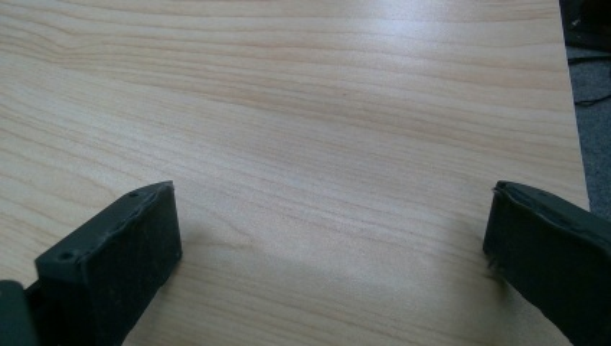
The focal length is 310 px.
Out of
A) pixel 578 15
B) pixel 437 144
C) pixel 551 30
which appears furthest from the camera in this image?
pixel 578 15

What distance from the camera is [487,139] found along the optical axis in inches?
4.93

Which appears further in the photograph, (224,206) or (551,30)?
(551,30)

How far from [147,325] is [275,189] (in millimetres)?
62

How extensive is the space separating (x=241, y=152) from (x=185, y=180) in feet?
0.082

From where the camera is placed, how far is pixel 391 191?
0.118 m

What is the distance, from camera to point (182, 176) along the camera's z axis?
0.125 meters

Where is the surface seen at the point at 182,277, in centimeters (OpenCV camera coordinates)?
(-4.2, 3.6, 10.8)

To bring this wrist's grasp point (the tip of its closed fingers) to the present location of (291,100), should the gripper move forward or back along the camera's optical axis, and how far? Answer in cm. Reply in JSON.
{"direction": "forward", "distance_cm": 2.6}

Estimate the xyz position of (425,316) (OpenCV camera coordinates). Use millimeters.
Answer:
(38, 46, 99)

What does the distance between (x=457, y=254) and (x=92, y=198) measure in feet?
0.453

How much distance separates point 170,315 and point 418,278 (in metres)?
0.083

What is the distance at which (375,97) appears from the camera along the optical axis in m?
0.137

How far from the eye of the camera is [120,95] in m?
0.145

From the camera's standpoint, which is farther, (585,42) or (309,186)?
(585,42)

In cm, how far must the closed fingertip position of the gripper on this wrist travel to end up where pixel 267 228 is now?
2.6

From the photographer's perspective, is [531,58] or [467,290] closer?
[467,290]

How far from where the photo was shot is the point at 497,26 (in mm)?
151

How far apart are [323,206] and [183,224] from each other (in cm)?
5.2

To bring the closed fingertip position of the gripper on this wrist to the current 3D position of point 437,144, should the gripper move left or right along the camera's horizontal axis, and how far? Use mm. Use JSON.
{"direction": "right", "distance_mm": 44}

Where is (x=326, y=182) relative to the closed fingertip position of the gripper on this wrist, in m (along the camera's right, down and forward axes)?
(-0.001, -0.003, 0.009)

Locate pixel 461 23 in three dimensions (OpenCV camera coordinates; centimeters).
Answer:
(7.7, -7.3, 15.3)

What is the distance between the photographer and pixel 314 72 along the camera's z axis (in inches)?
5.70

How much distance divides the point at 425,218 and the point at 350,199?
0.091 feet

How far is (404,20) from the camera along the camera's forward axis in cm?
15.6

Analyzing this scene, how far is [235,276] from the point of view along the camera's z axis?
10.7 centimetres

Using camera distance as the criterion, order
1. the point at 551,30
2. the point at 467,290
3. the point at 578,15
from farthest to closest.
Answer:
the point at 578,15, the point at 551,30, the point at 467,290
